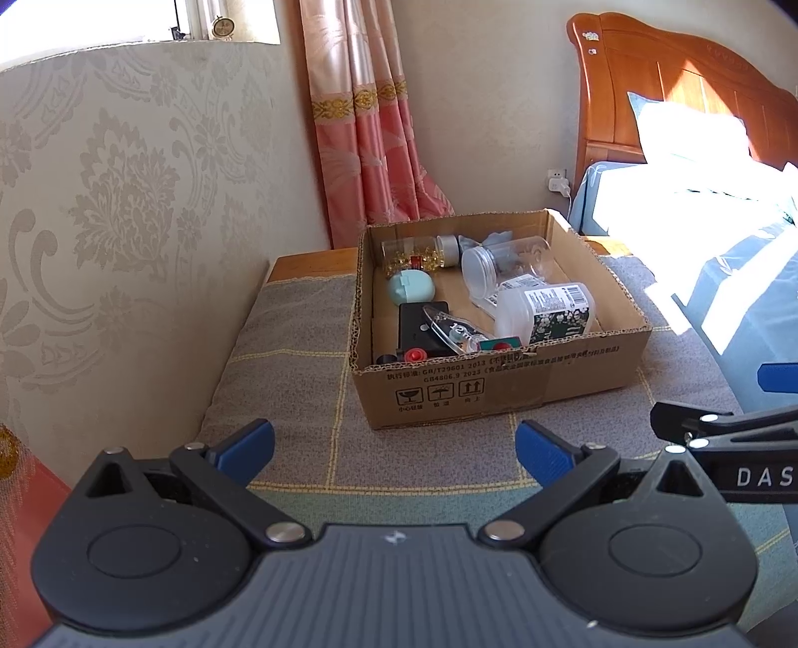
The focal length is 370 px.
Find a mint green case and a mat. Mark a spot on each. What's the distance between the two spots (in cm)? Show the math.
Mint green case: at (412, 288), depth ≈ 39.6 cm
Mat: at (299, 359), depth ≈ 37.6 cm
Gap across the image ≈ 13.8 cm
Depth gap = 39.6 - 37.6 = 2.0 cm
Total distance = √(gap across the image² + depth gap²) = √(13.8² + 2.0²) = 13.9 cm
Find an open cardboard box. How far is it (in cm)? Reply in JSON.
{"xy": [499, 389], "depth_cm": 28.4}
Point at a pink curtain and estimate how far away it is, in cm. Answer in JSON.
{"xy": [369, 140], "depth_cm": 81.1}
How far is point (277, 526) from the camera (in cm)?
6.1
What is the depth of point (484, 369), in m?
0.27
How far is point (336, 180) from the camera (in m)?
0.87
